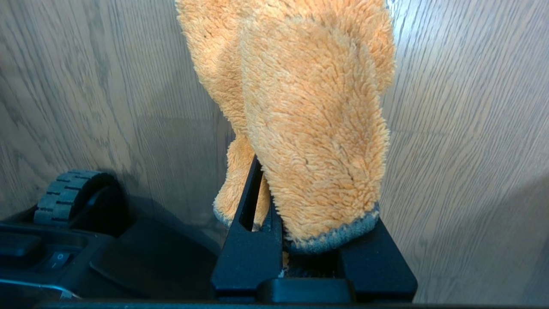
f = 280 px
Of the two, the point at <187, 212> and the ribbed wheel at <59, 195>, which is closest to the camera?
ribbed wheel at <59, 195>
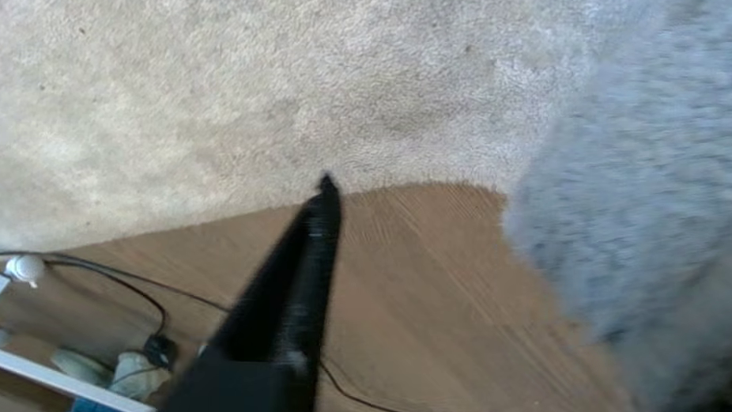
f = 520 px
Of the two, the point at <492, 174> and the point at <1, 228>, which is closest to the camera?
point at <492, 174>
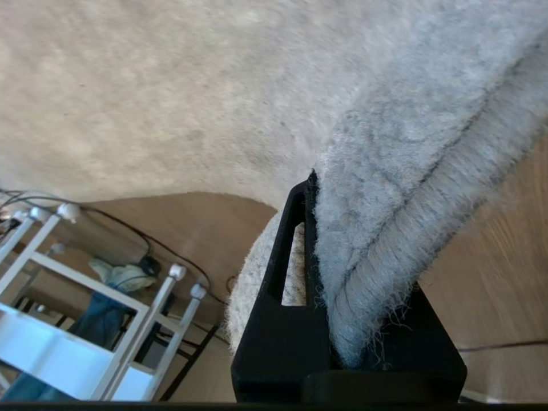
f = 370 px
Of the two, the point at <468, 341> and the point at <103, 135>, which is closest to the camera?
point at <103, 135>
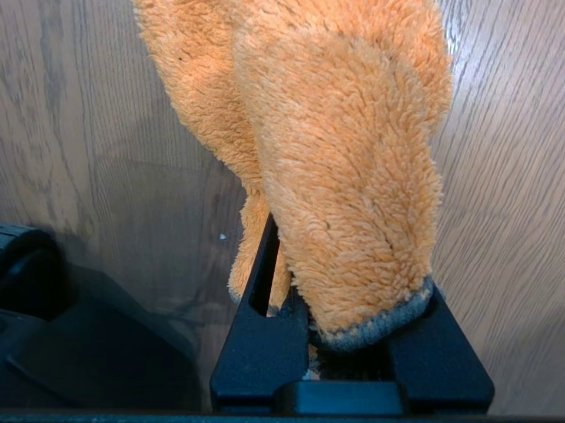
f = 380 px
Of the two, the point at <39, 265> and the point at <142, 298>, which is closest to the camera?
point at <39, 265>
